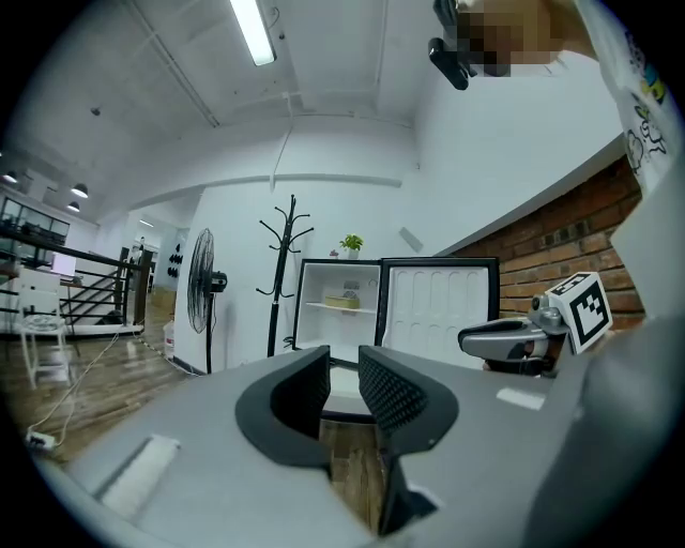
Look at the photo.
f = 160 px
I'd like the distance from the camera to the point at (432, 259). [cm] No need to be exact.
It's about 52 centimetres away.
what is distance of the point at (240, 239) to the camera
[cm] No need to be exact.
Maybe 134 centimetres.
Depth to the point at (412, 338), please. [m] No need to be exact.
It's 0.52 metres away.
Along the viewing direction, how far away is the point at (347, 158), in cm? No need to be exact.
The depth is 138 centimetres.
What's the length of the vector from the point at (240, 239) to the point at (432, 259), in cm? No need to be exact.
Around 155 centimetres.
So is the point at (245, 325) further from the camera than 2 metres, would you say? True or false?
False.
